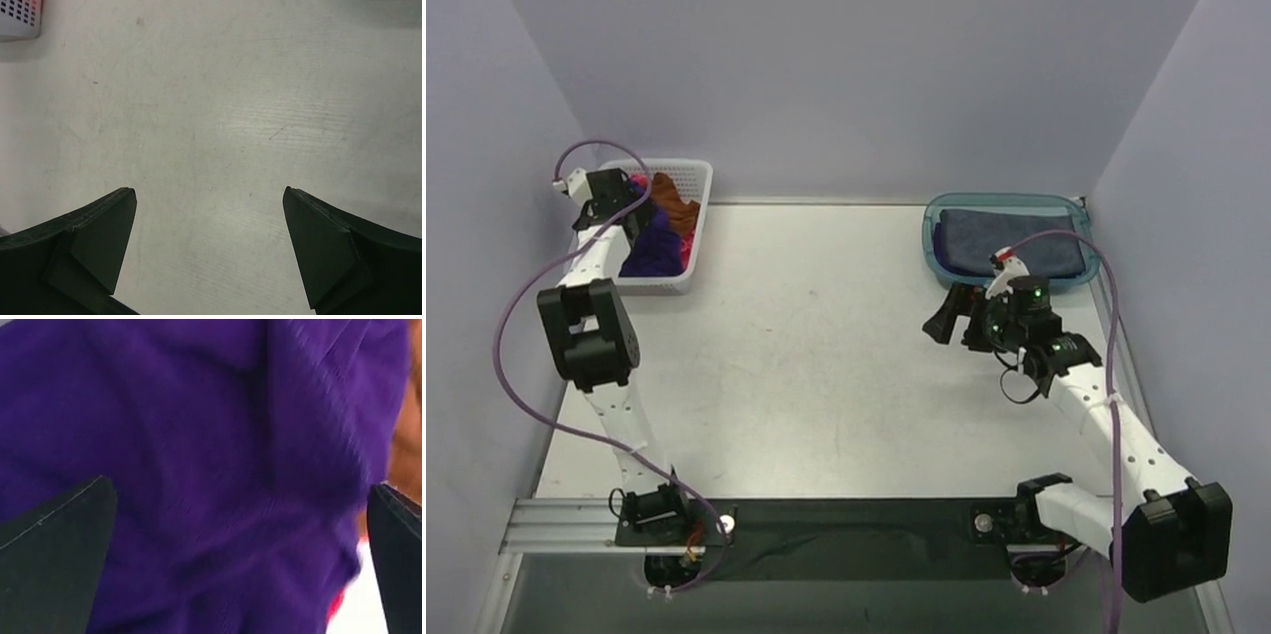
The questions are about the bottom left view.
Question: how far in front of the tool tip is the crumpled purple cloth towel at column 219, row 352, along the approach
Give it in millimeters.
Answer: 49mm

Question: If I wanted my jaws lined up with the crumpled purple cloth towel at column 219, row 352, how far would I slide sideways, in millimeters?
Answer: Left: 8mm

